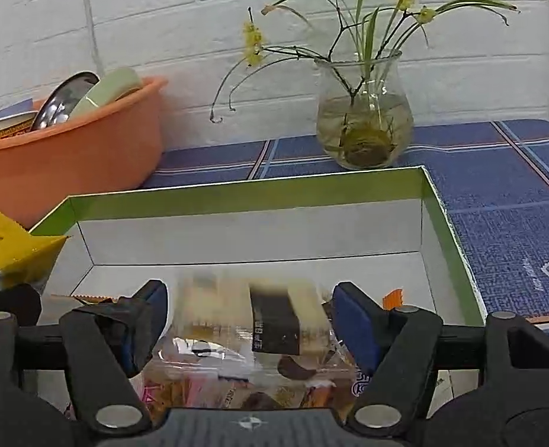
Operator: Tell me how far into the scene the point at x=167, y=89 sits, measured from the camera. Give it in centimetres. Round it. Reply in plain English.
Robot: Relative to the camera, the point at x=167, y=89 sits at a depth of 61 centimetres.
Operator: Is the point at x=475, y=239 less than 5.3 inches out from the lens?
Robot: no
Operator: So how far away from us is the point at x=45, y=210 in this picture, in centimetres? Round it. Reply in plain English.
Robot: The distance between the lens and the point at x=45, y=210 is 43 centimetres.
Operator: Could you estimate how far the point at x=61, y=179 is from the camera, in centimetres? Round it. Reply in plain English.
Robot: From where the picture was taken, the point at x=61, y=179 is about 41 centimetres away.
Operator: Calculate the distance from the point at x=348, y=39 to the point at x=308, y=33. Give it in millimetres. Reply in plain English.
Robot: The distance of the point at x=348, y=39 from the point at x=308, y=33 is about 108 millimetres.
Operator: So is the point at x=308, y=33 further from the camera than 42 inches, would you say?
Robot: no
